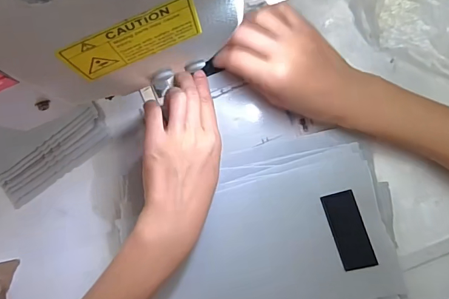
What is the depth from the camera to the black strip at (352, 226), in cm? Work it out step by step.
Opposite edges: (335, 193), (362, 269)
True span across the view ≈ 6.4 cm
Apparent span = √((362 - 335)² + (269 - 193)²) = 81 px
Focal length ≈ 400 px
Distance = focal length × true span / apparent span = 400 × 6.4 / 81 = 31.6 cm
